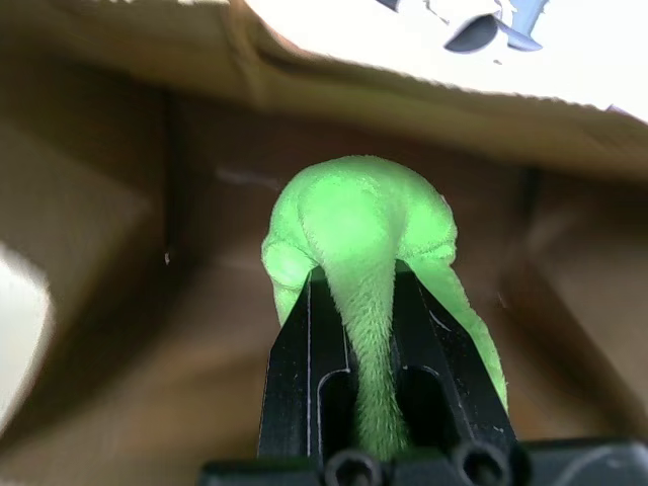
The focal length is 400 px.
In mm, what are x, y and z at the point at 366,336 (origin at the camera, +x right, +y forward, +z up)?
(8, 63, -15)

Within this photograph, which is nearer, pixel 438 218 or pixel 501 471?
pixel 501 471

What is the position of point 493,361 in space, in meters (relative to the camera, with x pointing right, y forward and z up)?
(0.037, 0.085, -0.025)

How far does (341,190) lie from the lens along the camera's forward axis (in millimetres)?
81

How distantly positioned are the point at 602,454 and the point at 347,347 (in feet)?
0.110

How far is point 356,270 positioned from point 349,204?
1.6 centimetres

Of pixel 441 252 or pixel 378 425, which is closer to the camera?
pixel 378 425

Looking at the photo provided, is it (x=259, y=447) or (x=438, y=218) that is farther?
(x=438, y=218)

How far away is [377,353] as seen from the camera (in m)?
0.062

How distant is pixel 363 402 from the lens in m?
0.060

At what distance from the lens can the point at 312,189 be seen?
0.084 meters

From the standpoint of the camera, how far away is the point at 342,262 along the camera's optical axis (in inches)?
2.79

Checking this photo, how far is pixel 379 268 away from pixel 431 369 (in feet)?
0.064

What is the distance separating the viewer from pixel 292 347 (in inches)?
2.48

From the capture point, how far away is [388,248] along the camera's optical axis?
7.4 centimetres

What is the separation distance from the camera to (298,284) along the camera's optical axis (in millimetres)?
94

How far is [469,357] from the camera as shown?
2.35 inches

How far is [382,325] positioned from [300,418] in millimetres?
20

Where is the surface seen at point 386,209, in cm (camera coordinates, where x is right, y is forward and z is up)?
(1.4, 8.0, 0.7)
